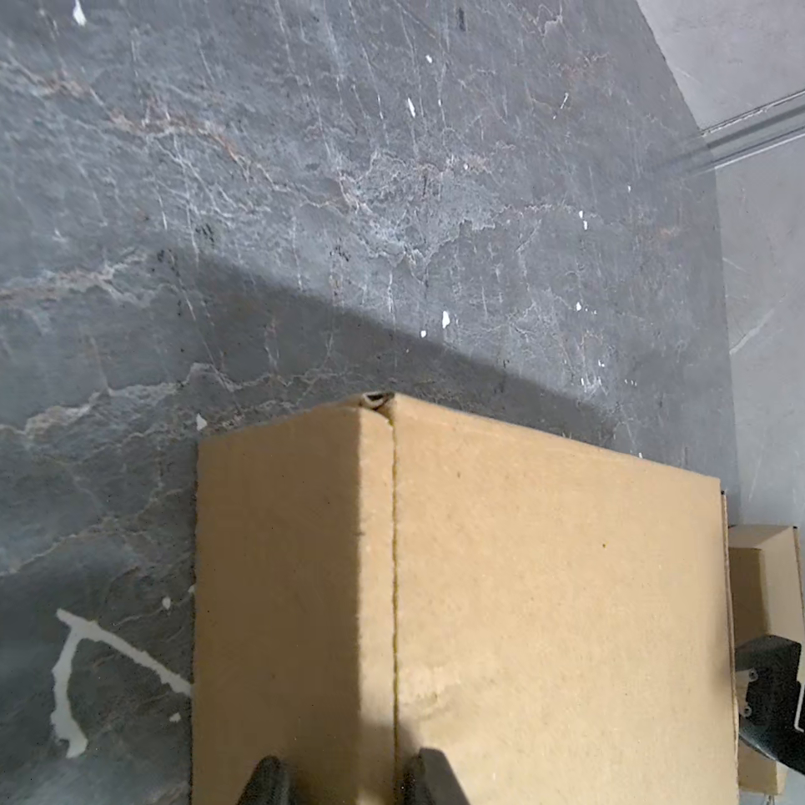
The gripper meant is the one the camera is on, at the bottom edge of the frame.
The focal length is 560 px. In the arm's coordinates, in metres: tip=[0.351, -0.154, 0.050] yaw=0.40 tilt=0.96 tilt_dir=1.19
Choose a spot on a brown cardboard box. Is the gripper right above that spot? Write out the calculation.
Brown cardboard box: at (464, 585)
Going straight down, the gripper lands at: (344, 798)
Gap right in the picture ≈ 0.026 m
Gap up in the picture ≈ 0.033 m
Picture right, in the arm's axes = (cos(yaw), sin(yaw)) = (cos(0.40), sin(0.40)) = (0.921, 0.389)
Picture up, in the arm's axes = (-sin(yaw), cos(yaw)) = (-0.389, 0.921)
Move = gap right × picture right + gap up × picture up = 0.026 × (0.921, 0.389) + 0.033 × (-0.389, 0.921) = (0.011, 0.041) m
New position = tip + move = (0.351, -0.154) + (0.011, 0.041) = (0.362, -0.113) m
Distance to move = √(0.011² + 0.041²) = 0.042 m
Lined up (within 0.02 m)? 0.042 ≥ 0.02, so no
